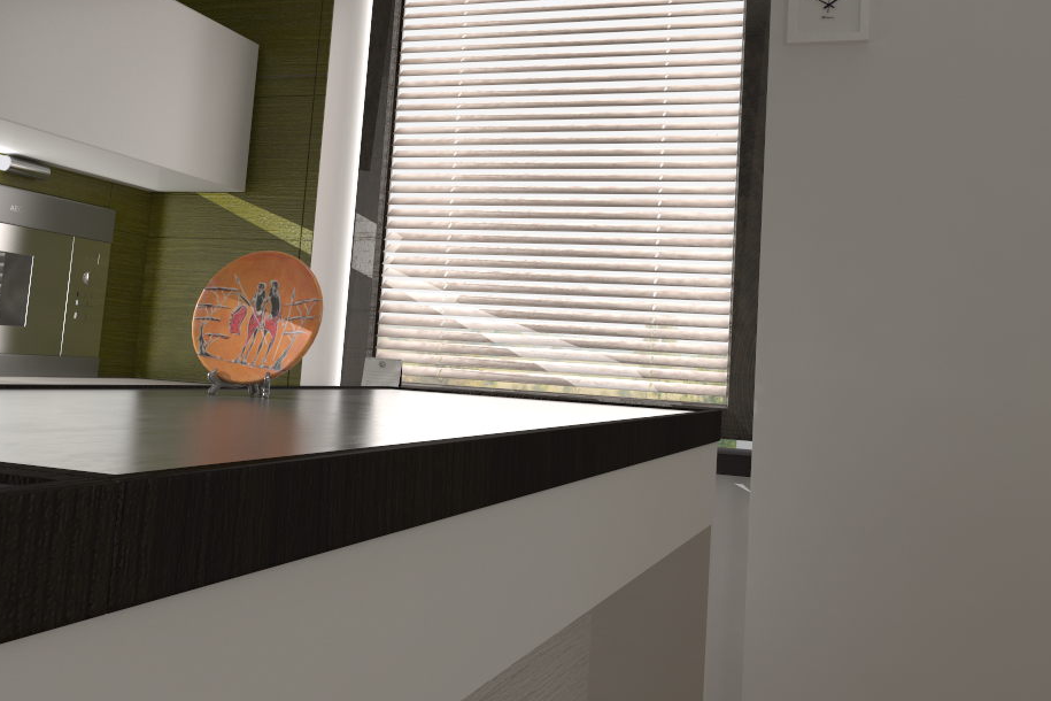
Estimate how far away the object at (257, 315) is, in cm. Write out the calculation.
Edges: (260, 251), (260, 396)
Actual span ≈ 19.0 cm
Span in pixels = 396 − 251 = 145 px
Focal length ≈ 1020 px
Depth = focal length × actual span / span in pixels = 1020 × 19.0 / 145 = 133.7 cm
